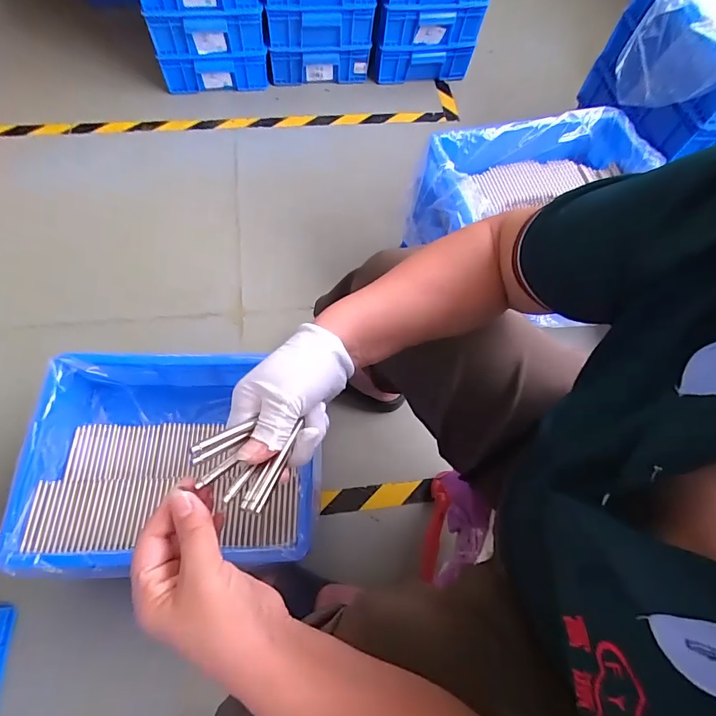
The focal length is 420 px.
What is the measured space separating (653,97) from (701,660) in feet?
3.440

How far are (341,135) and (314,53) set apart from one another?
22.9cm

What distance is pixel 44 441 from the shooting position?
603 millimetres

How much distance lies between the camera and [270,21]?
1051 millimetres

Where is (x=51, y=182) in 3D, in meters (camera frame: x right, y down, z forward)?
(-0.856, -0.490, 1.145)

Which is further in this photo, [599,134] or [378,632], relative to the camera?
[599,134]

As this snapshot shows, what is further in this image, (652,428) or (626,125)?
(626,125)

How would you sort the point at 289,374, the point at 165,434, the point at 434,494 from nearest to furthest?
the point at 289,374
the point at 165,434
the point at 434,494

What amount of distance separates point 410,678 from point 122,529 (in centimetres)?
45.8

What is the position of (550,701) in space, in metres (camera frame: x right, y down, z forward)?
(0.146, 0.262, 0.334)

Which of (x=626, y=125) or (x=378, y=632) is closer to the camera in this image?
(x=378, y=632)

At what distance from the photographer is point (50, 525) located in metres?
0.570

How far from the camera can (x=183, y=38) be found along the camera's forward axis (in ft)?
3.428

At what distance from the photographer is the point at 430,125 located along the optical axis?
3.973 feet

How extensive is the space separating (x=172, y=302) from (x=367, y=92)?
0.873 m

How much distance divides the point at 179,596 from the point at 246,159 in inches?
45.64

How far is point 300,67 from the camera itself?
117.8cm

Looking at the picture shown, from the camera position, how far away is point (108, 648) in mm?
808

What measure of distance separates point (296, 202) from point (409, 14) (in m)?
0.569

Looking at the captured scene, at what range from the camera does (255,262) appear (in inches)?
45.27

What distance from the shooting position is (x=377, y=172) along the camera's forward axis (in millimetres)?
1206

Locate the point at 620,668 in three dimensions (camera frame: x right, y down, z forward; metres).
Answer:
(0.131, 0.155, 0.219)

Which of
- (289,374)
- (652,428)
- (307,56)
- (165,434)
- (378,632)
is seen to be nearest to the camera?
(652,428)
